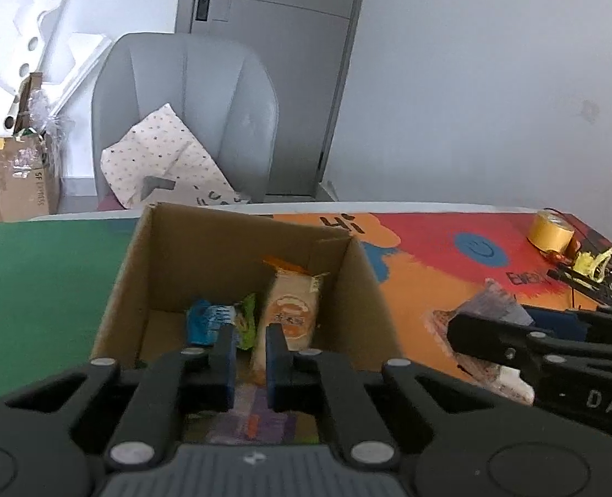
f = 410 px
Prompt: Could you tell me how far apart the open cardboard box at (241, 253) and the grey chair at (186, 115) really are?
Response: 81.1 centimeters

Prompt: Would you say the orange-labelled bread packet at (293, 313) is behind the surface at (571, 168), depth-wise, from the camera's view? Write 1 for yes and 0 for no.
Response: 0

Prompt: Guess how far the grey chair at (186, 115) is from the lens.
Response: 98.9 centimeters

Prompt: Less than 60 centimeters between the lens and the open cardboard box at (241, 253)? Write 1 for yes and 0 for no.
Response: 1

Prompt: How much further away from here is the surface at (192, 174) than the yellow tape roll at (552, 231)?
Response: 36.4 centimeters

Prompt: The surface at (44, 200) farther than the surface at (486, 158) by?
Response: 19.0 centimeters

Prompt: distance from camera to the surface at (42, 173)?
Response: 136.0 centimeters

